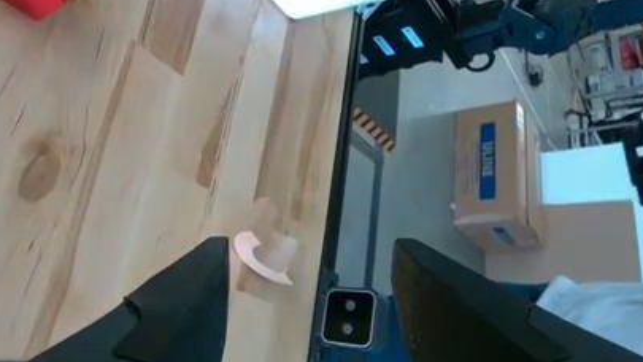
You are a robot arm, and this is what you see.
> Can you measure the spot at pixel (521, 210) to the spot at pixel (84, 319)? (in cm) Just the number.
315
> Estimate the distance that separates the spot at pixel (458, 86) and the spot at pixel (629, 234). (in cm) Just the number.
138
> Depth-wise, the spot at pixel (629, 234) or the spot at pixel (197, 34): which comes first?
spot at pixel (197, 34)
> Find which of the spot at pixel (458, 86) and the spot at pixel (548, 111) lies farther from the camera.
spot at pixel (548, 111)
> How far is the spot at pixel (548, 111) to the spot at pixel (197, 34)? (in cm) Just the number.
545
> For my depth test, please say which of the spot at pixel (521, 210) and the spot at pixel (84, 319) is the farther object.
spot at pixel (521, 210)
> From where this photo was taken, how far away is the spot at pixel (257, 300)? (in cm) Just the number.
38
